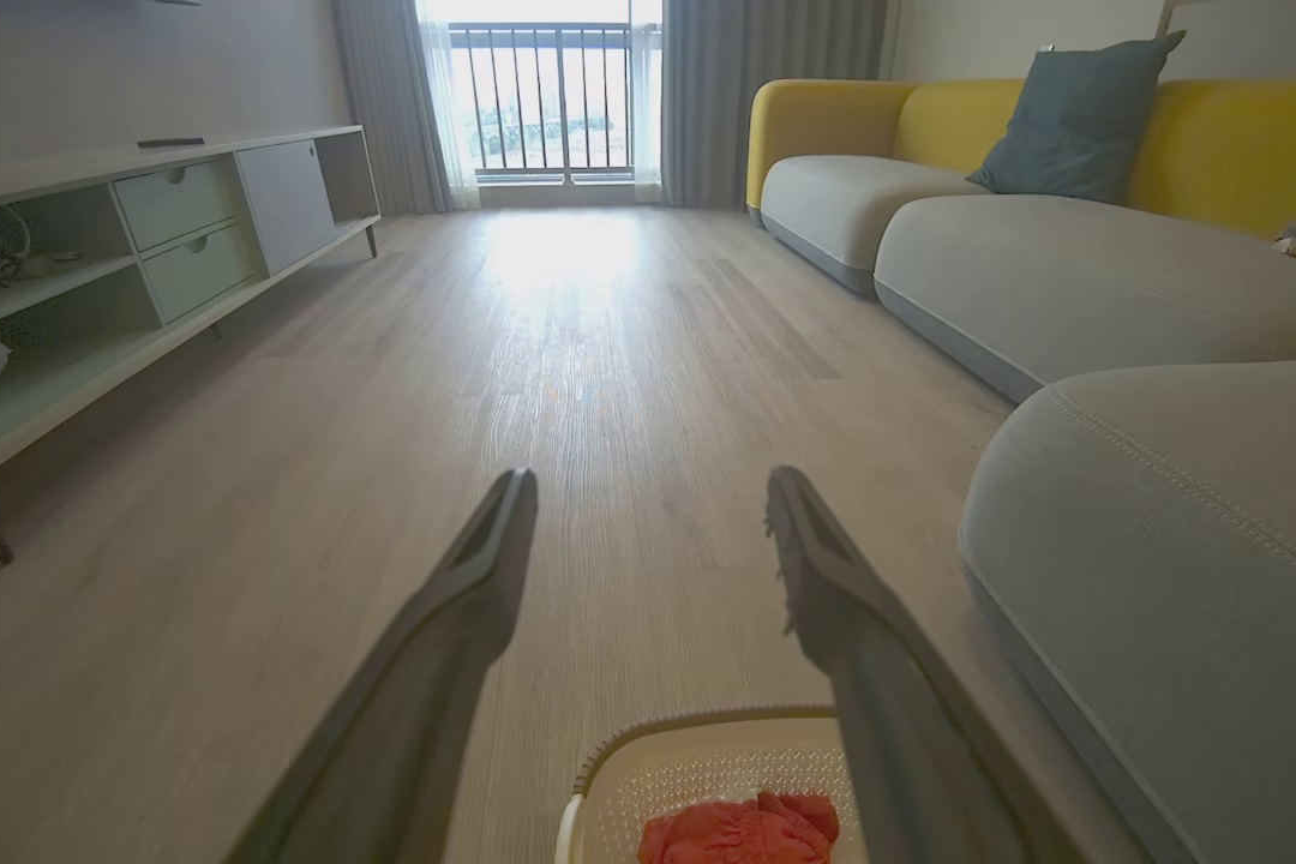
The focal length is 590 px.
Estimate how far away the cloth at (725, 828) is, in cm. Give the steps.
Real size ≈ 16.6 cm
Edge pixels: (645, 828), (838, 828)
Apparent size = 838 - 645 = 193 px
Distance = focal length × real size / apparent size = 590 × 16.6 / 193 = 50.7 cm
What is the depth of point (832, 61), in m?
3.12
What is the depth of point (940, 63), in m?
2.66
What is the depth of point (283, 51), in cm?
221.3
